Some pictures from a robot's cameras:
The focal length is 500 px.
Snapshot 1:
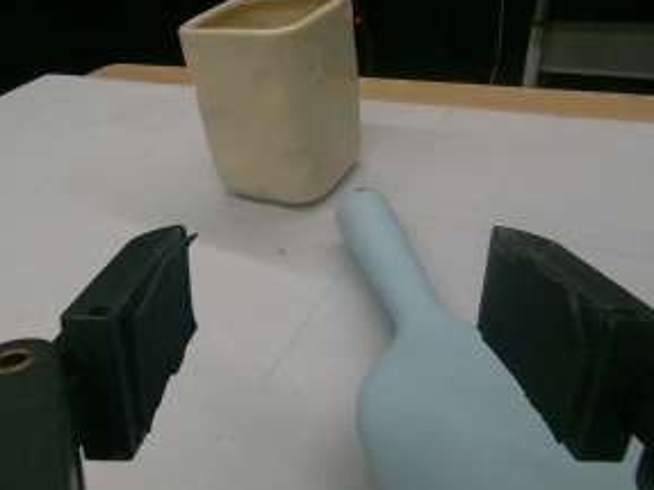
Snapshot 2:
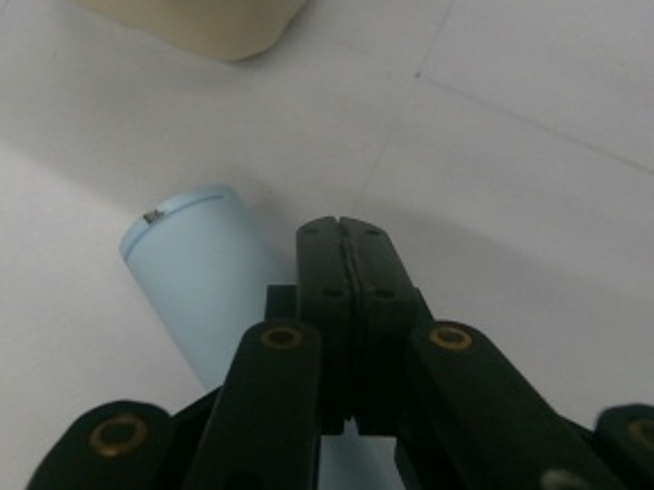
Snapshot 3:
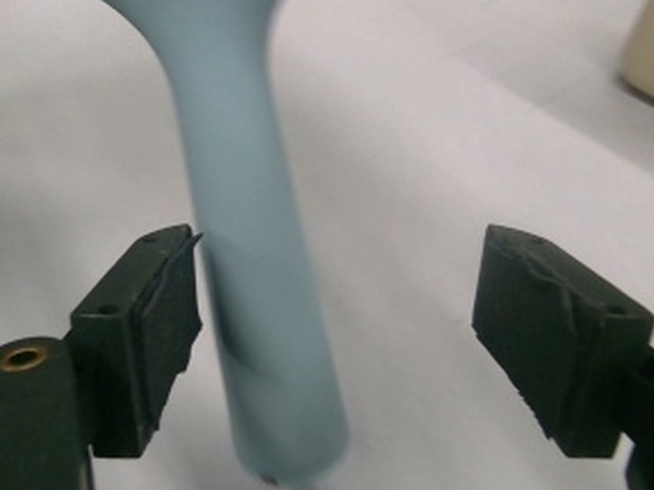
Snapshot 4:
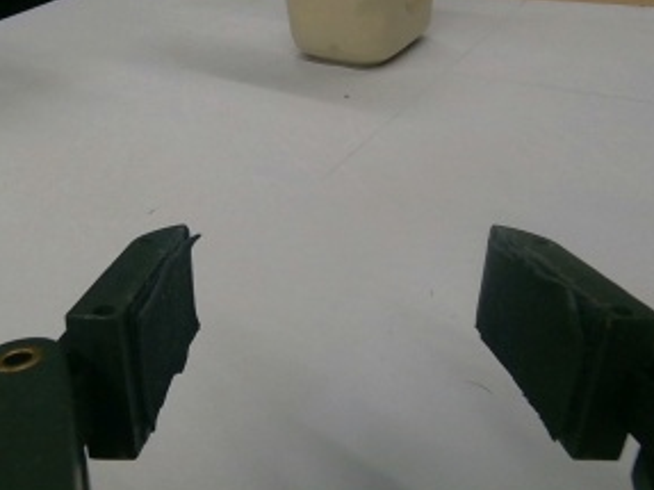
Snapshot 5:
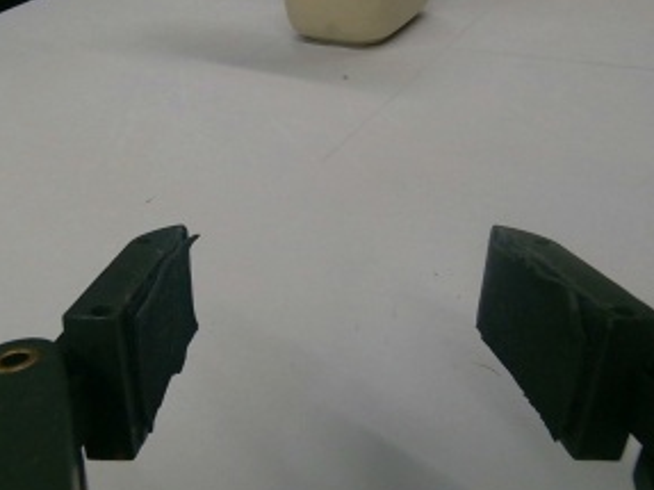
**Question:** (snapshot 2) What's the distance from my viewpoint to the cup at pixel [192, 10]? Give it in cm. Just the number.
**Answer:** 10.1

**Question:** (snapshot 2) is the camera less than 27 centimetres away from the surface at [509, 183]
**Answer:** Yes

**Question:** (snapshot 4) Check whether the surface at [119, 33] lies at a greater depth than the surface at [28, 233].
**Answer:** Yes

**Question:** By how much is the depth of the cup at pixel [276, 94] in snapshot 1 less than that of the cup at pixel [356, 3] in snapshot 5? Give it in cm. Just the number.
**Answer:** 4.1

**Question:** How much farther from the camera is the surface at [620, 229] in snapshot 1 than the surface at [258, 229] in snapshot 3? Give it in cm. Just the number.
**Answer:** 13.6

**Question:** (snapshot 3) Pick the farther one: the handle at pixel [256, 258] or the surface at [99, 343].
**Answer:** handle at pixel [256, 258]

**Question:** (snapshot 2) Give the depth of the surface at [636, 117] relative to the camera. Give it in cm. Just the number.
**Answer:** 12.9

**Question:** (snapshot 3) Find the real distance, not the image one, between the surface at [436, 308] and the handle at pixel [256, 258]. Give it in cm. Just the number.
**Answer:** 8.8

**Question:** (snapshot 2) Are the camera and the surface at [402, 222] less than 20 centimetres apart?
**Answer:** Yes

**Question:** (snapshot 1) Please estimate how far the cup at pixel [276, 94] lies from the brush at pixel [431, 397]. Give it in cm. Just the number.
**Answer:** 16.8

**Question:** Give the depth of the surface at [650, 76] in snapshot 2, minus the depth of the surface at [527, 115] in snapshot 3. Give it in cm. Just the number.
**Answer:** -13.2

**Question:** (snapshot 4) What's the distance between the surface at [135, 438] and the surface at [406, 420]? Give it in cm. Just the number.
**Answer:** 8.9

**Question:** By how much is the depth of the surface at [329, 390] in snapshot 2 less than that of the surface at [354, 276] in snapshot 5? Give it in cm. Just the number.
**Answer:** 9.6

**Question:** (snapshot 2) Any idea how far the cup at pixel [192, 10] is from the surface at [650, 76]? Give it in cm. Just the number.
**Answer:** 11.3

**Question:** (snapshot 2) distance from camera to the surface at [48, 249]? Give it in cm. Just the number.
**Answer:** 13.4

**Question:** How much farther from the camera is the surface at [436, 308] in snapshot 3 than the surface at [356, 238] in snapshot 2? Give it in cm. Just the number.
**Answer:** 9.0

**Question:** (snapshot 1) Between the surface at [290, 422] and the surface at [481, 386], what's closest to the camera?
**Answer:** surface at [481, 386]

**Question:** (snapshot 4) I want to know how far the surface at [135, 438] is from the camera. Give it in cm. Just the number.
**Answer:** 7.1

